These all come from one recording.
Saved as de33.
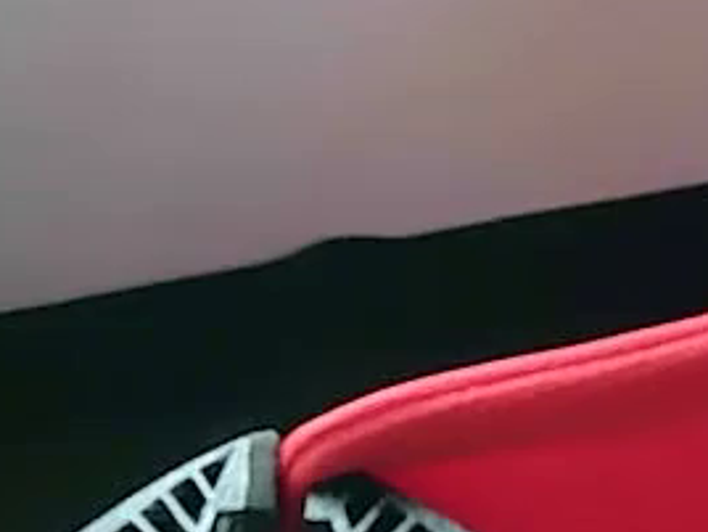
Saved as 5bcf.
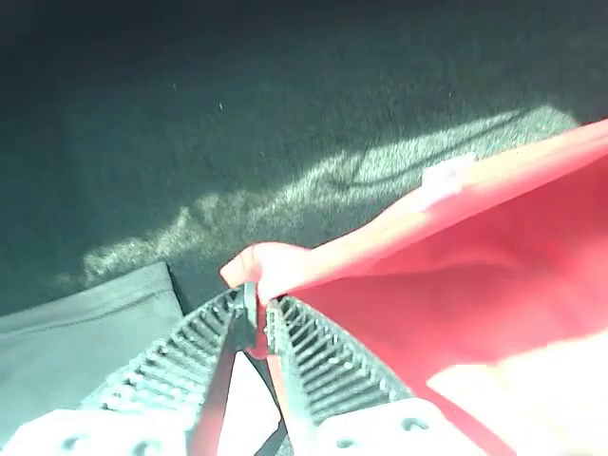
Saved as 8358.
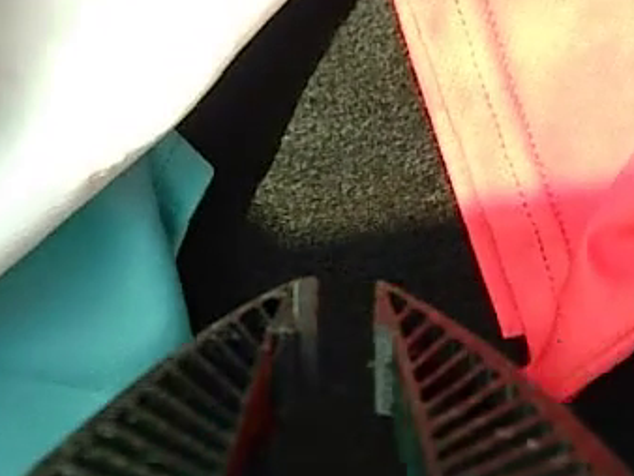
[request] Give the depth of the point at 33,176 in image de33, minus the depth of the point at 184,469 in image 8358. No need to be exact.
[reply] 45 centimeters
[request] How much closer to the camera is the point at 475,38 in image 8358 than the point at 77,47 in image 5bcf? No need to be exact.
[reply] 5 centimeters
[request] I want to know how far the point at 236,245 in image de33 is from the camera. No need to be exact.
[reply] About 58 centimeters
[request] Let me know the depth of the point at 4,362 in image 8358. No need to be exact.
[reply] About 20 centimeters
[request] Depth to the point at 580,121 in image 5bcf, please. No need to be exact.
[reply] About 22 centimeters
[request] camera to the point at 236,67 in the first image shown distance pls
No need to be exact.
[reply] About 51 centimeters
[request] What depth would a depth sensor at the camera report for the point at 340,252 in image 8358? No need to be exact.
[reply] About 22 centimeters
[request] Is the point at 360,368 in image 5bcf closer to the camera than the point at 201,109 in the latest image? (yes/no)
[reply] Yes
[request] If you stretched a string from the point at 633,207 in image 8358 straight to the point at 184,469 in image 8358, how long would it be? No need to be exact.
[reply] About 14 centimeters
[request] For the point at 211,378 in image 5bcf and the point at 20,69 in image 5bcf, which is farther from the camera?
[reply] The point at 20,69 in image 5bcf
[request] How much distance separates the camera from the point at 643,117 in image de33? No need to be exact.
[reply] About 53 centimeters
